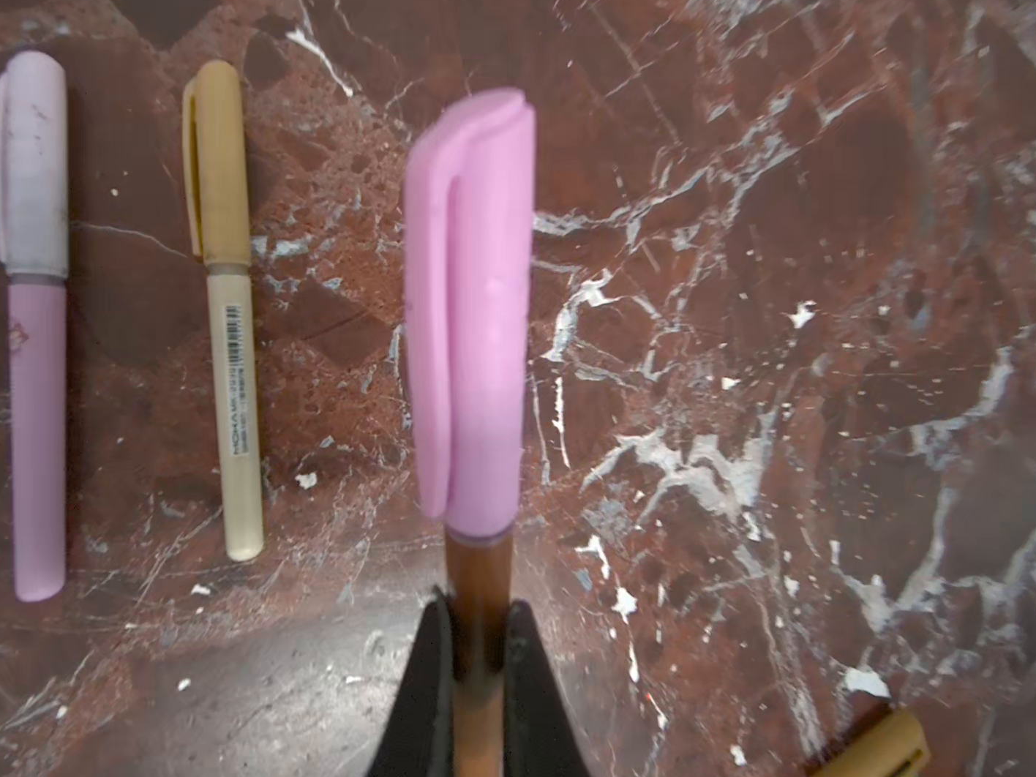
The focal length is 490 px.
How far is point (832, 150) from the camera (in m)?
0.234
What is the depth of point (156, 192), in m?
0.153
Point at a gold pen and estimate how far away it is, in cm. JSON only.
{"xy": [213, 115], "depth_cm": 14.8}
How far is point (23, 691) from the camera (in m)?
0.137
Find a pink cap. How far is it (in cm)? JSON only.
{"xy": [476, 155], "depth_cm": 5.6}
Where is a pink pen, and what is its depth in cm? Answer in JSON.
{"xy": [27, 124], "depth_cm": 13.4}
